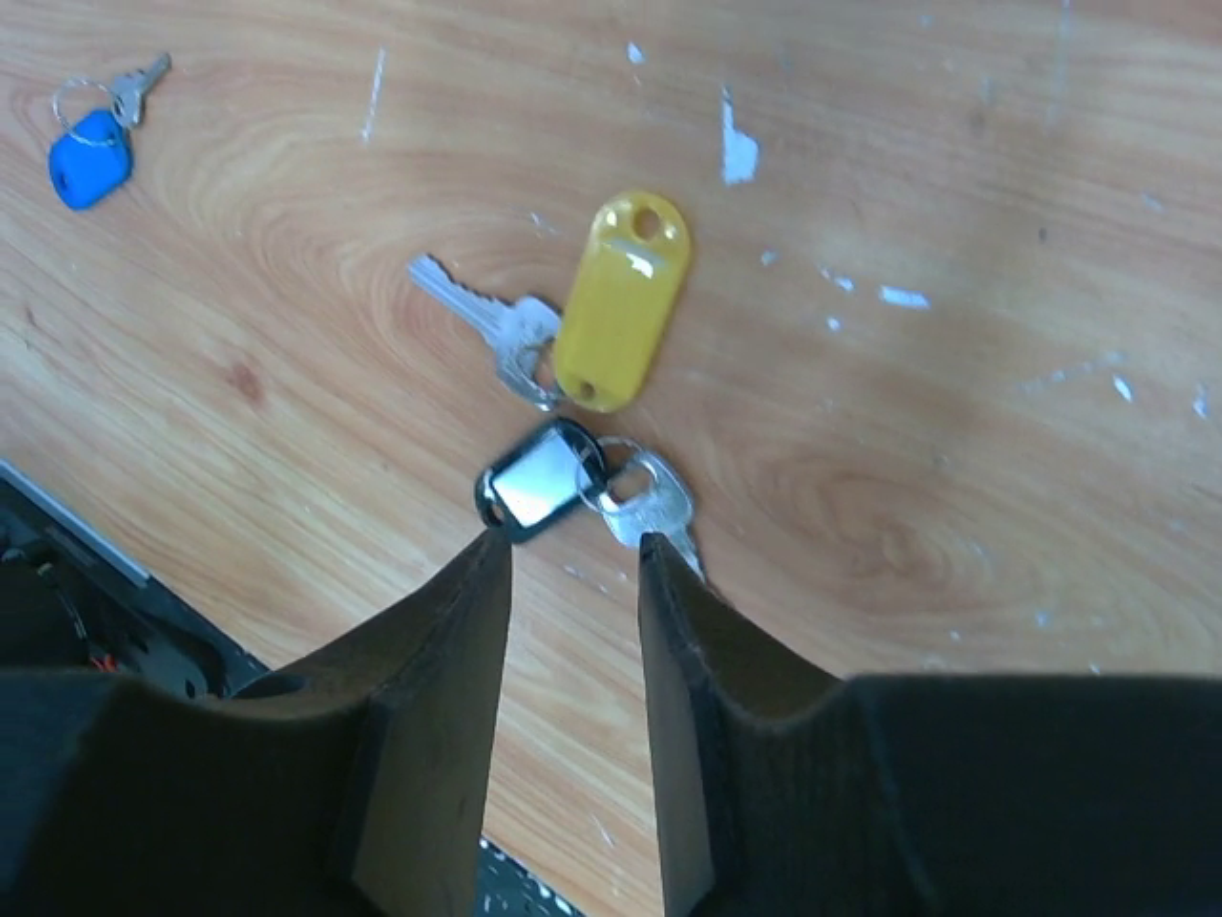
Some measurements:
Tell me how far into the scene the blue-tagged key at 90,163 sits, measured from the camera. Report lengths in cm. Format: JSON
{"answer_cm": 23.8}
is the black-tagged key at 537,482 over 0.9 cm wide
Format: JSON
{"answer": true}
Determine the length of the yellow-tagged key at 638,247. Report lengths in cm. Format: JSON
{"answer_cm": 4.8}
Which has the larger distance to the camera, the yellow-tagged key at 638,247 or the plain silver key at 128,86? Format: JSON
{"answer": "plain silver key"}
